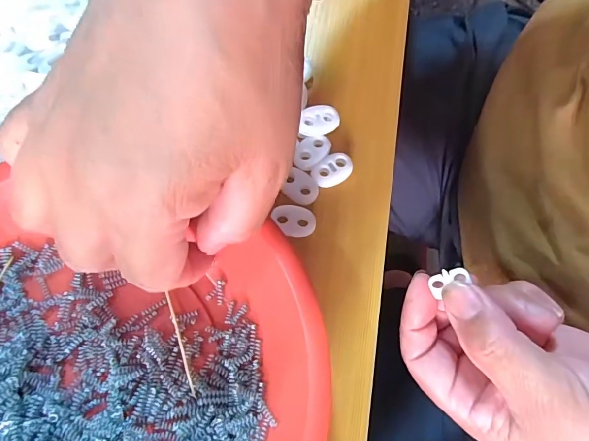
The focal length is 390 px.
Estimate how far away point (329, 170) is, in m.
0.20
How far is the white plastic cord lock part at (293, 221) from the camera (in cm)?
19.1
